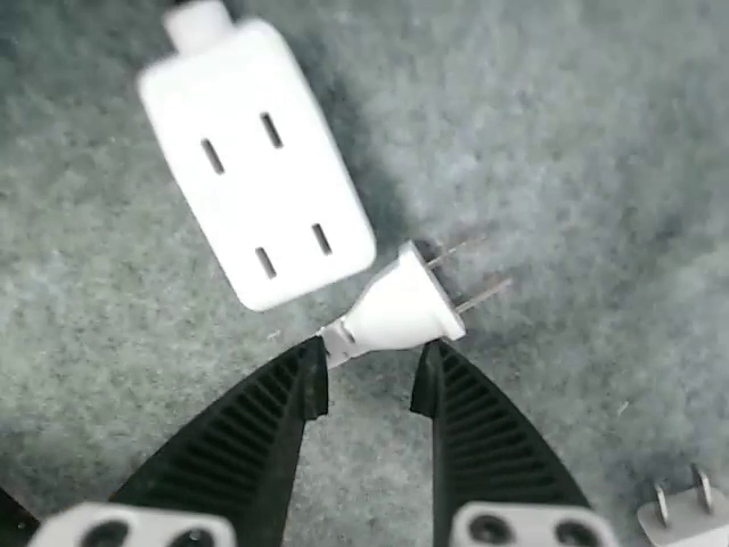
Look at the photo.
**depth of the point at (566, 513)
Report lengths in centimeters. Leave out the unit.**
7.5

**Which is the more faraway one, the point at (117, 403) or the point at (359, 211)?**
point at (117, 403)

**The loose white two-prong plug at (401, 309) is how far from the camera? Report lengths in centimeters. Leave out the unit.**
12.6

**distance camera the point at (461, 319)
Report lengths in centimeters. Leave out the unit.**
13.5

**I'd like the distance from the camera to the point at (278, 361). Report lengths in centimeters. Leave out the unit.**
11.7

**At what distance from the camera does the point at (473, 67) appear? Report lengths in centimeters. Leave out the unit.**
11.3

**Can you tell how far the point at (699, 131) is from the camera? Report lengths in centimeters. Leave out the unit.**
11.8

**Now find how far the point at (473, 67) is from the loose white two-prong plug at (401, 309). Report lengths in centimeters. Leave out the unit.**
5.7

